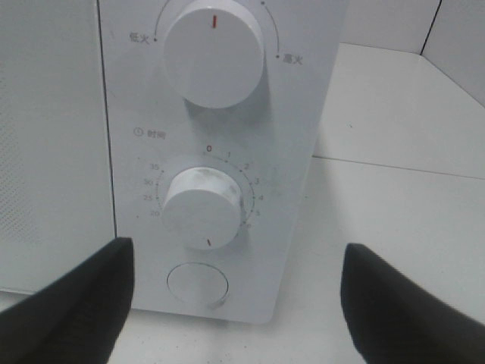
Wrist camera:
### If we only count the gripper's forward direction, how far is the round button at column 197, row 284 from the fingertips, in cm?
8.1 centimetres.

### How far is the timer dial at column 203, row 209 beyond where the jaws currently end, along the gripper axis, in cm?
5.2 centimetres.

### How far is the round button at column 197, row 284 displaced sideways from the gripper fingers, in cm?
Left by 2.5 centimetres.

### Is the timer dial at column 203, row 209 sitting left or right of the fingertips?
Left.

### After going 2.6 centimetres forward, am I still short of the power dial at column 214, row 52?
Yes.

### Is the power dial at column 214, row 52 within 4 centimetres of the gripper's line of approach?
No.

